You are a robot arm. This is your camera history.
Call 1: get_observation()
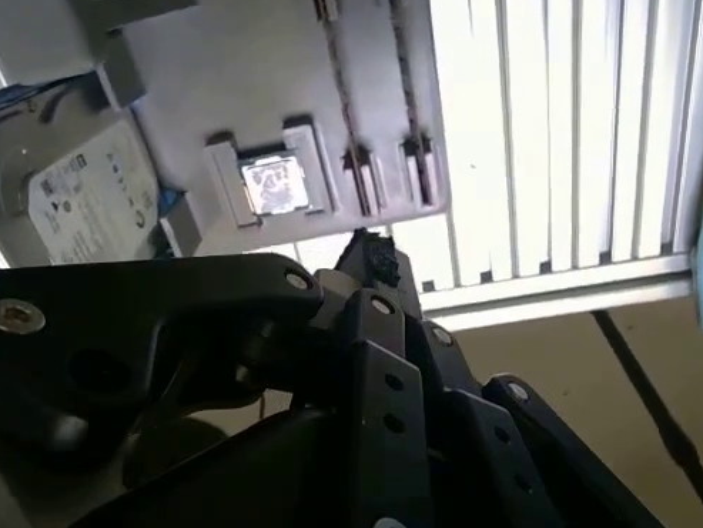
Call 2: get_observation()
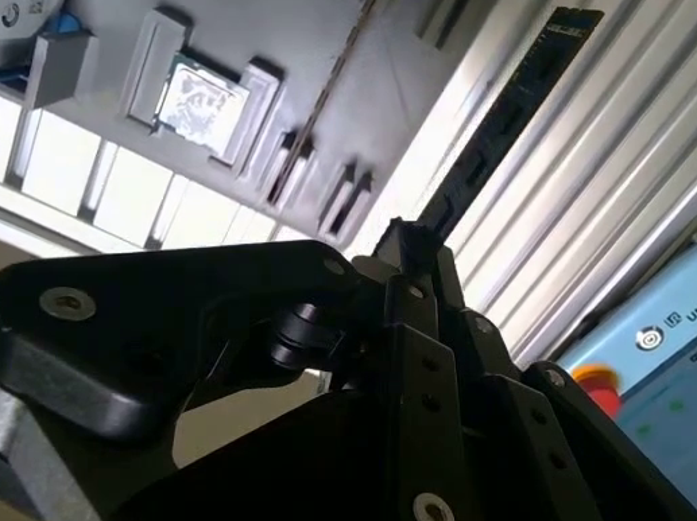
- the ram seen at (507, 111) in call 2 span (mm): 71
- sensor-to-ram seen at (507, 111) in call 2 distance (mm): 148
